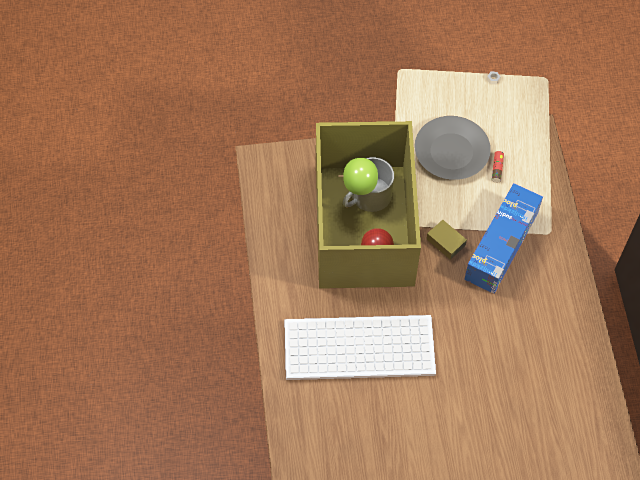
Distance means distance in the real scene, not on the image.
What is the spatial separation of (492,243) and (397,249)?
23.3 centimetres

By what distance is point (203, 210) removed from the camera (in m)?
3.74

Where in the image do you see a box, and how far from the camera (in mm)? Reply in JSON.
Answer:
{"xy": [503, 238], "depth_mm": 2635}

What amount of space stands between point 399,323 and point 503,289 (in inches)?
9.36

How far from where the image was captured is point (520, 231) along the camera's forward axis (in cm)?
264.3

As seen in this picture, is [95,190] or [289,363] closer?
[289,363]

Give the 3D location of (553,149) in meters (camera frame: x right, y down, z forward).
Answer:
(0.518, -0.201, 2.829)

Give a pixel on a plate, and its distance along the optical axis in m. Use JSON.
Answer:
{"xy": [452, 147], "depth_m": 2.822}

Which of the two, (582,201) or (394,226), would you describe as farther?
(582,201)

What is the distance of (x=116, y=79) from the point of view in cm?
396.2

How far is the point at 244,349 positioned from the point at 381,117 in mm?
869

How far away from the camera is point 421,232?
2.73 m

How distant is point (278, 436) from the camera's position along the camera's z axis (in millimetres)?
2504

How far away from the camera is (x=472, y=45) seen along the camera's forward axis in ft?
13.23

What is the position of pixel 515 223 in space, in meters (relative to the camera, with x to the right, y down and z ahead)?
(0.407, -0.034, 2.652)

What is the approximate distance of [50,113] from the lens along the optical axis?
12.794 ft

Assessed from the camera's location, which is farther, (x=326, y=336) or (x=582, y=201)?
(x=582, y=201)

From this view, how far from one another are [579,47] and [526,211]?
1523 millimetres

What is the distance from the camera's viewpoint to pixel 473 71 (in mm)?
3985
